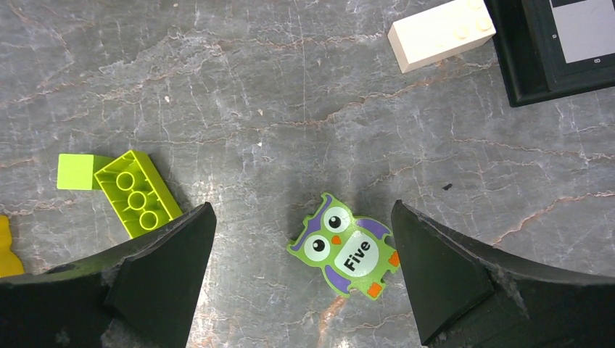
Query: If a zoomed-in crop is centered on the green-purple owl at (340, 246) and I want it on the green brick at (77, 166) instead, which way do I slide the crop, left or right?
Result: Left.
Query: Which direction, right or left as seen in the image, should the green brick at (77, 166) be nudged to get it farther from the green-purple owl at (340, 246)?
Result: Left.
